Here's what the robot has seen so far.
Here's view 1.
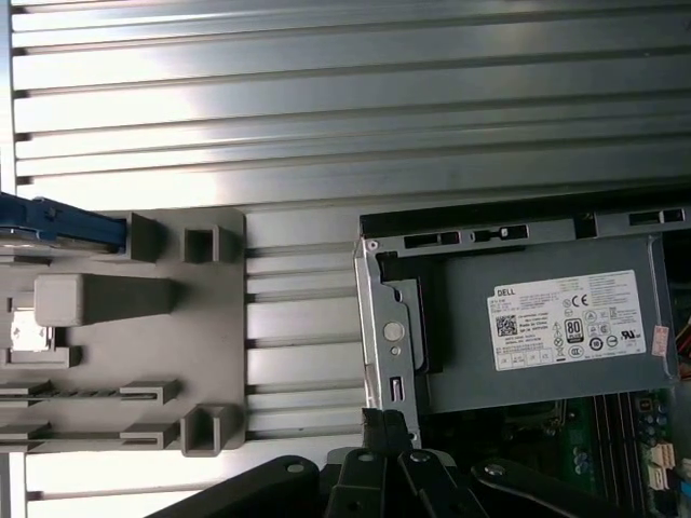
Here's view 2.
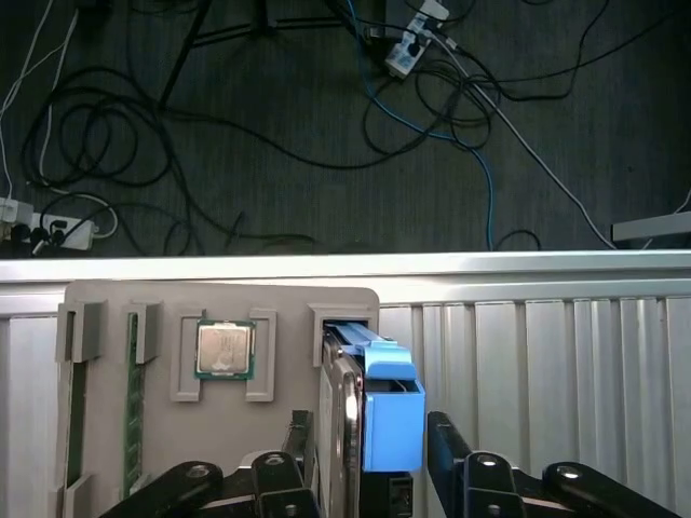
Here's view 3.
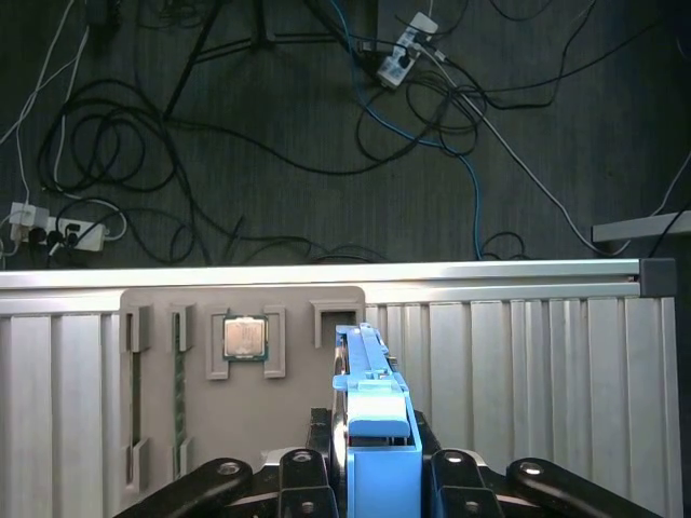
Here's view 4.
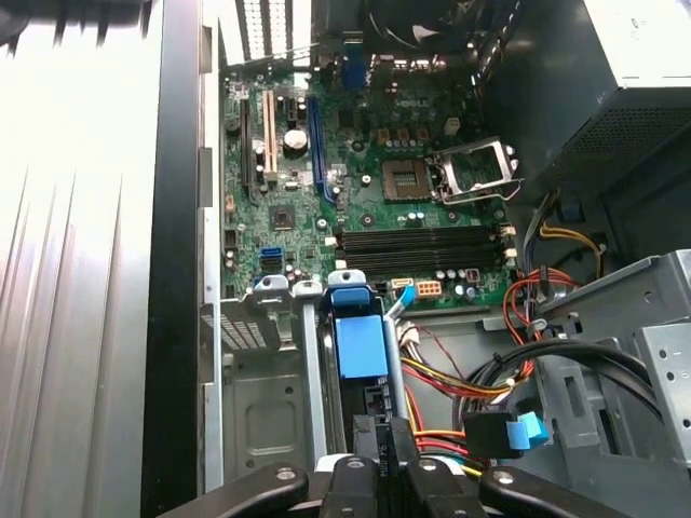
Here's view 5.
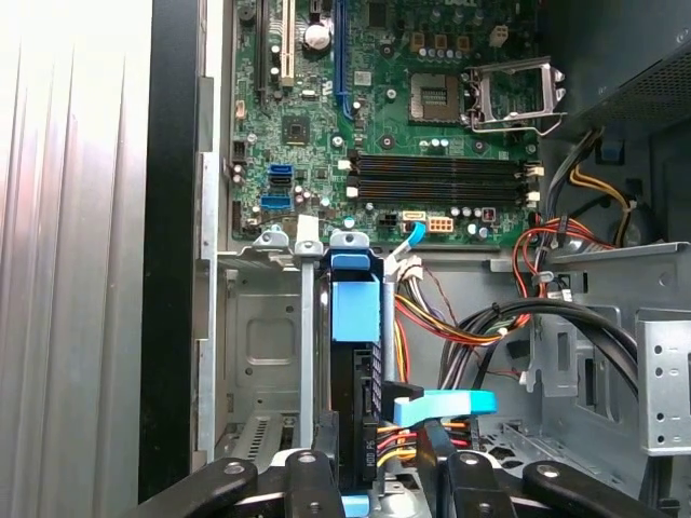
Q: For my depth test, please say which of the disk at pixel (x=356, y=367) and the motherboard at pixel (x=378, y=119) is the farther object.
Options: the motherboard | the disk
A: the motherboard
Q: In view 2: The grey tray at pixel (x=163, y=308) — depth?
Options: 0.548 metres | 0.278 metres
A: 0.278 metres
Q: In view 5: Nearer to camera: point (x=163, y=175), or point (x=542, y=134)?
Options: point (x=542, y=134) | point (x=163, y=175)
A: point (x=163, y=175)
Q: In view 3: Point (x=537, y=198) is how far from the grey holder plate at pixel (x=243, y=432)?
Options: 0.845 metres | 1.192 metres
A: 1.192 metres
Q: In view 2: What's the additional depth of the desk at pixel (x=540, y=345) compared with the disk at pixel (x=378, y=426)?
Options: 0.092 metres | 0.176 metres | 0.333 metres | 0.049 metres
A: 0.176 metres
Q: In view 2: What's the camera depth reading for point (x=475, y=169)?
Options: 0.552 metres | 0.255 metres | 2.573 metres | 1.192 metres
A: 1.192 metres
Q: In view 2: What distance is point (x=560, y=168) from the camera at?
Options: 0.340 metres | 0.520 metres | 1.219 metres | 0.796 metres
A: 1.219 metres
